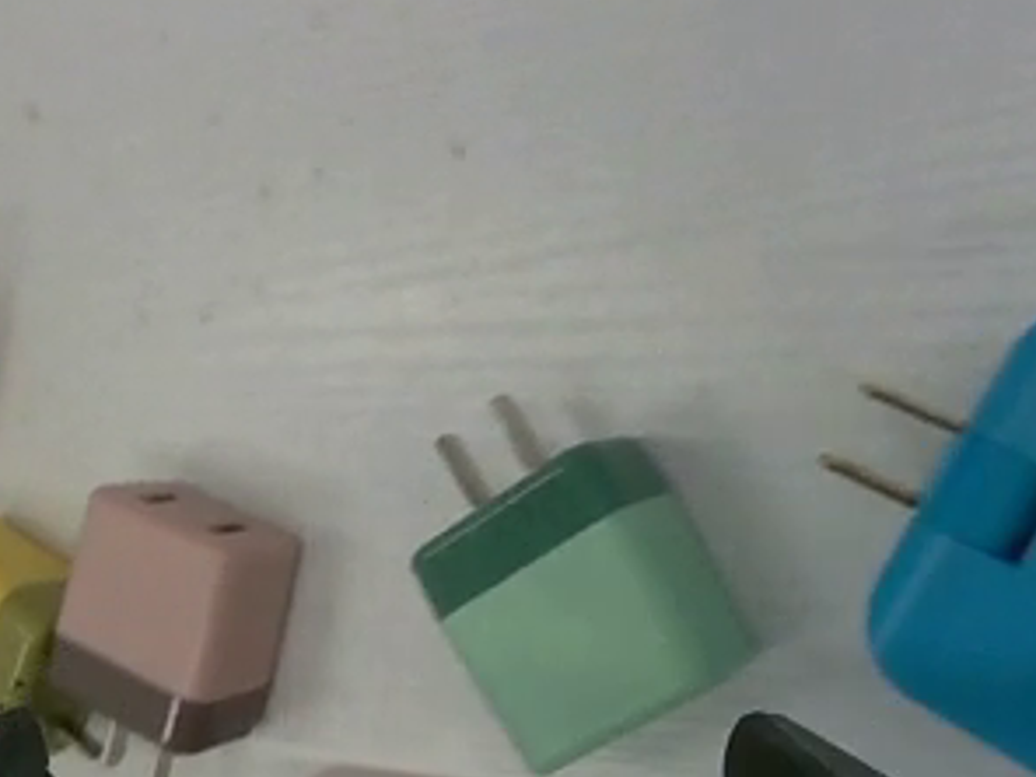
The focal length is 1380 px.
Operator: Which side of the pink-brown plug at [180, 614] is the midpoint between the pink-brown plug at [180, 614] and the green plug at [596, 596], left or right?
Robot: right
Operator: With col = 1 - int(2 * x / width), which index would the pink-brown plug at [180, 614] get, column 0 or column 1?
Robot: column 1
